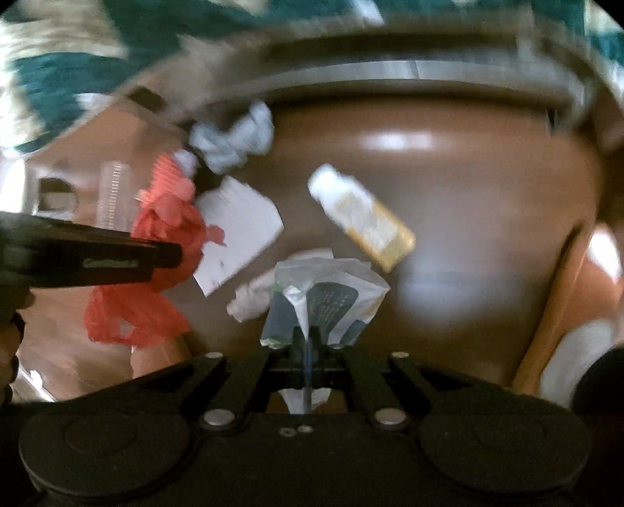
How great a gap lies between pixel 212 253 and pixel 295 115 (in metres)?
0.228

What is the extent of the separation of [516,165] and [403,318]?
24.6 cm

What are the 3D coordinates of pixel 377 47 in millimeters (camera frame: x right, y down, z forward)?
(72, -226, 234)

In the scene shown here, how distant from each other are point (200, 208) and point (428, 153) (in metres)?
0.325

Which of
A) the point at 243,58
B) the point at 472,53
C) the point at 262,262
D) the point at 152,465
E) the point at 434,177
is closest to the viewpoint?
the point at 152,465

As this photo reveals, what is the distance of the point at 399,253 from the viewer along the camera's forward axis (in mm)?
286

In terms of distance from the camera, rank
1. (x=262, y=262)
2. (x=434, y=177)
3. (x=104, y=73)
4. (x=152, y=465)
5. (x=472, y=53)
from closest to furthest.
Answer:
(x=152, y=465) → (x=104, y=73) → (x=472, y=53) → (x=434, y=177) → (x=262, y=262)

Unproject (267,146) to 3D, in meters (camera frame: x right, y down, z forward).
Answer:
(-0.057, -0.163, 0.375)

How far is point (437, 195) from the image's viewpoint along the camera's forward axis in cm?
31.7

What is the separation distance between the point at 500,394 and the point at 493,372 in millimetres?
318

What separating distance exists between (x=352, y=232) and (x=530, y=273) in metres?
0.233

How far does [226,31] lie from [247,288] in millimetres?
299

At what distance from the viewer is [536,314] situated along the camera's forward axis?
0.279 metres

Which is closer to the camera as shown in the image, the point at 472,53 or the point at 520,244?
the point at 472,53

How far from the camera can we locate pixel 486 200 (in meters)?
0.299

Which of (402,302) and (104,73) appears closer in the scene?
(104,73)

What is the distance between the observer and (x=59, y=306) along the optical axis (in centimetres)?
54.9

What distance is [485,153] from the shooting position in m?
0.296

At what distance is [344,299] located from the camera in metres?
0.139

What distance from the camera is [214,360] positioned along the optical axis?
0.282 ft

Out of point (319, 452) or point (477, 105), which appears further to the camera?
point (477, 105)

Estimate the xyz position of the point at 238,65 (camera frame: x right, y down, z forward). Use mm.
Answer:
(-80, -230, 271)

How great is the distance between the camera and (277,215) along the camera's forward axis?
37.3 centimetres
